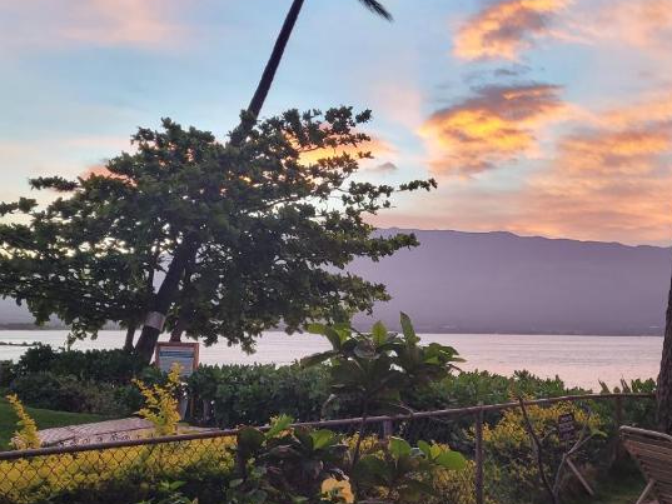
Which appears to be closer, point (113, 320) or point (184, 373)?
point (184, 373)

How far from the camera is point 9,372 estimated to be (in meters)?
21.9

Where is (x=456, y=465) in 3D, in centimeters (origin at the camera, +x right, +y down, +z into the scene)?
(75, 134, 474)

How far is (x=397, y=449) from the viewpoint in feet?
15.9

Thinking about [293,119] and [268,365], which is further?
[293,119]

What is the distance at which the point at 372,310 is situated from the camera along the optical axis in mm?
22509

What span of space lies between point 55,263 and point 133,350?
10.2 ft

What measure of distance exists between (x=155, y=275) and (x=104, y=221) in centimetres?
252

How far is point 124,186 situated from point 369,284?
744 cm

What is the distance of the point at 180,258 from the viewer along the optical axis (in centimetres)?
2142

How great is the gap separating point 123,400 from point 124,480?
1356cm

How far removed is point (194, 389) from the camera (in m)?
15.3

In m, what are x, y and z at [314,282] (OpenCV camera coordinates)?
(-0.60, 0.85, 21.41)

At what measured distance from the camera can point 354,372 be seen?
17.7 feet

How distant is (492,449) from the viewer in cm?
861

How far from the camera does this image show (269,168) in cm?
2148

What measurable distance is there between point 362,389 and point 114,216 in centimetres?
1637

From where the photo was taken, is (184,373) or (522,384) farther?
(184,373)

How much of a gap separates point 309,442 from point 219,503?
0.82 m

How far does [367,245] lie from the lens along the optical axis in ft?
70.5

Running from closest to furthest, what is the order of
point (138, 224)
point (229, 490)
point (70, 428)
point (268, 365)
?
point (229, 490) → point (70, 428) → point (268, 365) → point (138, 224)

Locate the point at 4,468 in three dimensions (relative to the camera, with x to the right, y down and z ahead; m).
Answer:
(-1.90, 1.24, 4.37)

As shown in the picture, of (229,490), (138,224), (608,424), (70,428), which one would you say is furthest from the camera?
(138,224)
